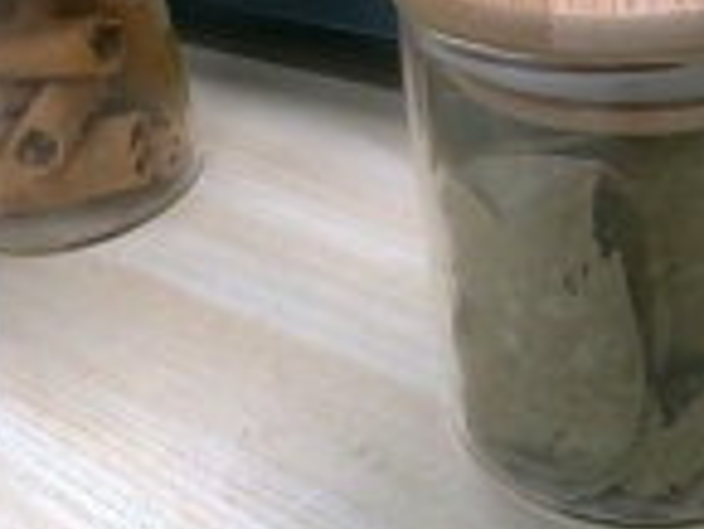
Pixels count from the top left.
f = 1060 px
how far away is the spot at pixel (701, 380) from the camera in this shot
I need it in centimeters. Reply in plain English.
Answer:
The depth of the spot at pixel (701, 380) is 15.1 centimeters.
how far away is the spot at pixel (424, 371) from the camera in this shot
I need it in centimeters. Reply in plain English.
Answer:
The depth of the spot at pixel (424, 371) is 20.7 centimeters.
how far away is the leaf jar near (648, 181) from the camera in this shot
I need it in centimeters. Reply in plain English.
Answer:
The depth of the leaf jar near (648, 181) is 13.1 centimeters.
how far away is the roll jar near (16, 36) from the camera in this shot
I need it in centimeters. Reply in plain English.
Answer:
The depth of the roll jar near (16, 36) is 21.4 centimeters.
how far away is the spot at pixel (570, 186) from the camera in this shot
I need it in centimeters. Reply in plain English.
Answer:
The depth of the spot at pixel (570, 186) is 13.4 centimeters.
